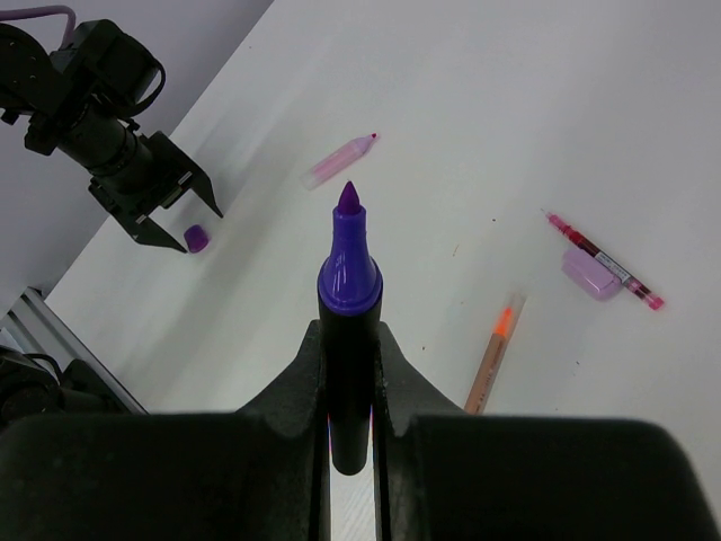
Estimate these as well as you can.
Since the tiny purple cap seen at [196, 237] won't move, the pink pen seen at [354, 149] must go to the left in the image to meet it.
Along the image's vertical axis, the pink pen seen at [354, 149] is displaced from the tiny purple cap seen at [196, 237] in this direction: up.
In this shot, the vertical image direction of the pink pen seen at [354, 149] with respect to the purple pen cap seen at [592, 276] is up.
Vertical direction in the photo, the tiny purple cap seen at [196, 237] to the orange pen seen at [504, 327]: down.
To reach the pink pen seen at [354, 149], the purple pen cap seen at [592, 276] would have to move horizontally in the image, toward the left.
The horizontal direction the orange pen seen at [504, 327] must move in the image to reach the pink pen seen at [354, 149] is left.
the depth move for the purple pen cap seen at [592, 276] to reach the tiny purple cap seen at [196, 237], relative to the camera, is farther
